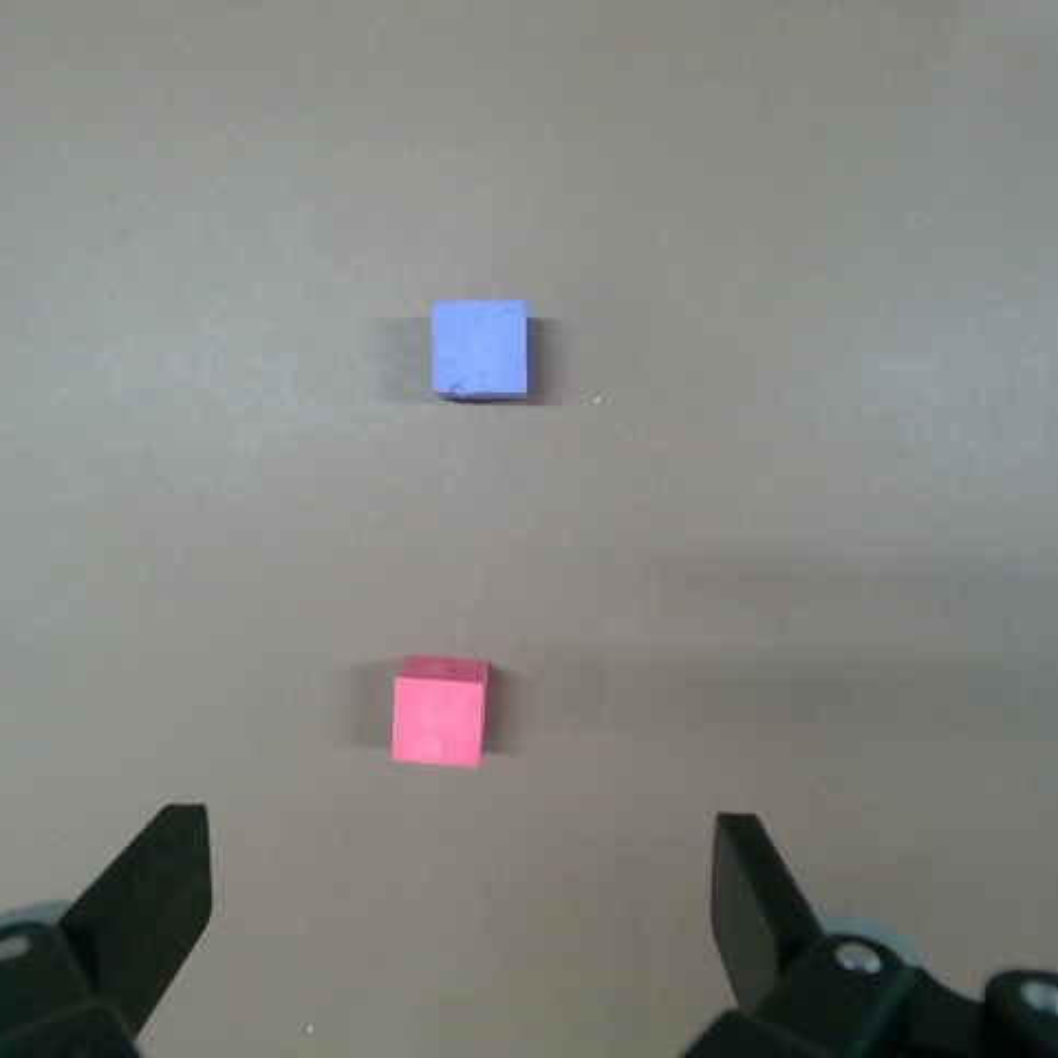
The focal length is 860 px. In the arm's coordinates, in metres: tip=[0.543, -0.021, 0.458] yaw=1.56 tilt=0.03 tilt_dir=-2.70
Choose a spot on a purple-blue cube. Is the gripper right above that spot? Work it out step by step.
Purple-blue cube: at (477, 336)
Spot straight below the gripper: (512, 586)
Gap right in the picture ≈ -0.018 m
Gap up in the picture ≈ 0.170 m
Picture right, in the arm's axes = (cos(yaw), sin(yaw)) = (cos(1.56), sin(1.56)) = (0.011, 1.000)
Picture up, in the arm's axes = (-sin(yaw), cos(yaw)) = (-1.000, 0.011)
Move = gap right × picture right + gap up × picture up = -0.018 × (0.011, 1.000) + 0.170 × (-1.000, 0.011) = (-0.170, -0.016) m
New position = tip + move = (0.543, -0.021) + (-0.170, -0.016) = (0.373, -0.037) m
Length of the move = √((-0.170)² + (-0.016)²) = 0.171 m
Lined up (within 0.02 m)? 0.171 ≥ 0.02, so no
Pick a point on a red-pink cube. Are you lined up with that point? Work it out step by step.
Red-pink cube: at (437, 704)
Spot straight below the gripper: (512, 586)
Gap right in the picture ≈ -0.050 m
Gap up in the picture ≈ -0.073 m
Picture right, in the arm's axes = (cos(yaw), sin(yaw)) = (cos(1.56), sin(1.56)) = (0.011, 1.000)
Picture up, in the arm's axes = (-sin(yaw), cos(yaw)) = (-1.000, 0.011)
Move = gap right × picture right + gap up × picture up = -0.050 × (0.011, 1.000) + (-0.073) × (-1.000, 0.011) = (0.072, -0.051) m
New position = tip + move = (0.543, -0.021) + (0.072, -0.051) = (0.615, -0.072) m
Length of the move = √(0.072² + (-0.051)²) = 0.088 m
Lined up (within 0.02 m)? 0.088 ≥ 0.02, so no
